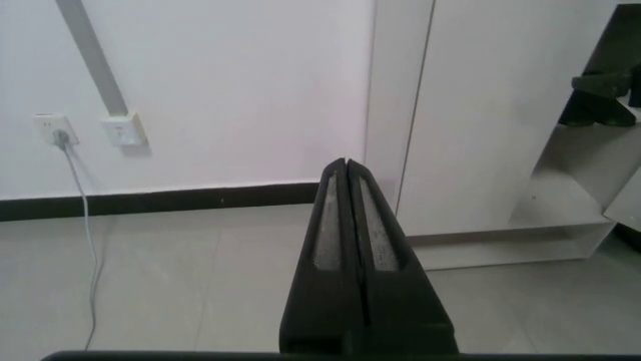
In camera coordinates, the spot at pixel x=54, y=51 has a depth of 56.9 centimeters.
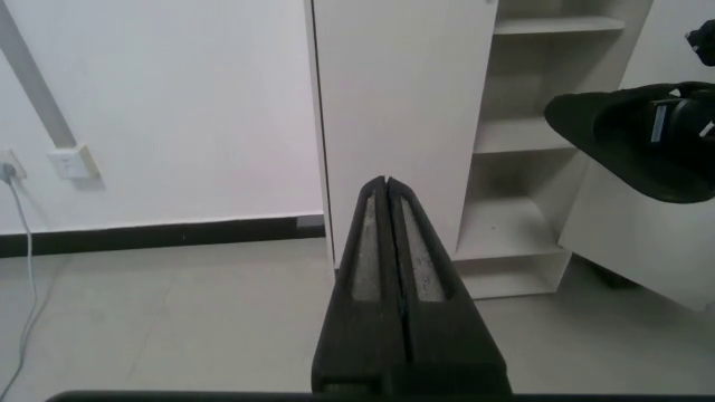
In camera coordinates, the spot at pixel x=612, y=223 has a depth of 57.4 centimeters.
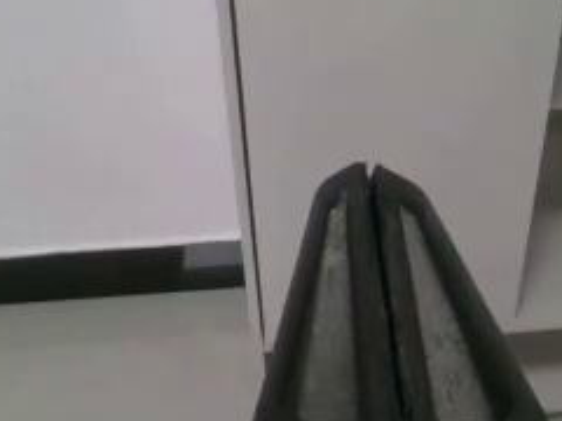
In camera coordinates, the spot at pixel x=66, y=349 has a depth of 81.7 centimeters.
